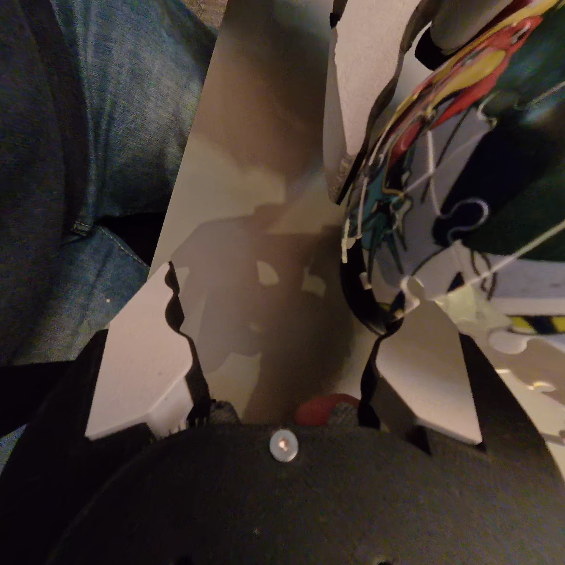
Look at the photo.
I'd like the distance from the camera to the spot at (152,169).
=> 236 millimeters.
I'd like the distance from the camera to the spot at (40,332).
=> 175 millimeters.
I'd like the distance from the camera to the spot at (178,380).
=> 66 millimeters.
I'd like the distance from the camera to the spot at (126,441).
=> 54 millimeters.
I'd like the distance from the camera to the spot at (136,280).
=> 227 millimeters.
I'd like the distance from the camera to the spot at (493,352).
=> 71 millimeters.
